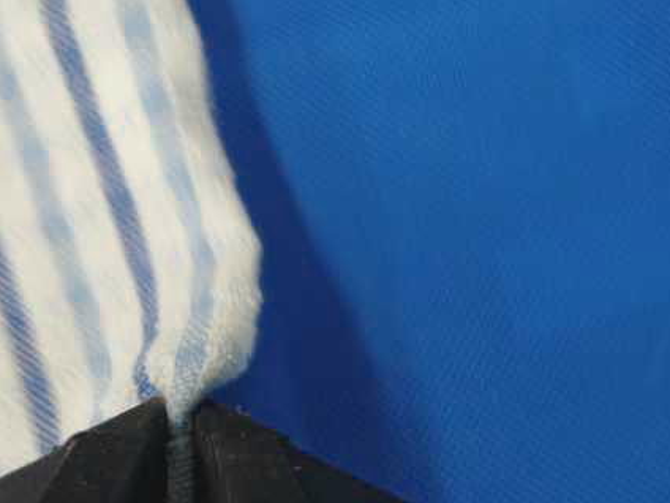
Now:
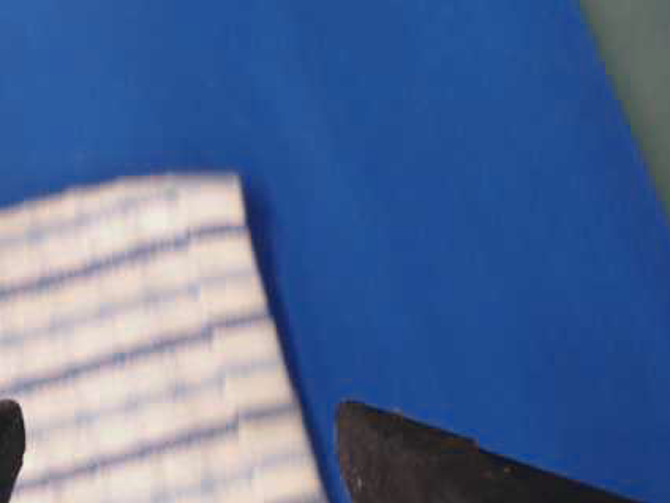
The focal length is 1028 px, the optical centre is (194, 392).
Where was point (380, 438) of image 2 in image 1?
on the gripper
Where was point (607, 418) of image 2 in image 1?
out of view
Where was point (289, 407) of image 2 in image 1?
out of view
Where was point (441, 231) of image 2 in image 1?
out of view
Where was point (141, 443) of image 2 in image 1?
out of view
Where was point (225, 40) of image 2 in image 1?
out of view
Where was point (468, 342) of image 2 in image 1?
out of view
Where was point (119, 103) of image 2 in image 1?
out of view
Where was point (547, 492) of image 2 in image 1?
on the gripper
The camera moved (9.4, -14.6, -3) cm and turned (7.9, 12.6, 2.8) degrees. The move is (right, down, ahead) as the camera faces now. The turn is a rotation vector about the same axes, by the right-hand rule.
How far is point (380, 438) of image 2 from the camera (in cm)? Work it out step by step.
Same point in image 1: it moves with the camera, so can't triangulate
Depth by eye: about 13.6 cm
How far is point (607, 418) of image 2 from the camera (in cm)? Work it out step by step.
Same point in image 1: out of view, so can't triangulate
Depth by eye: about 28.8 cm
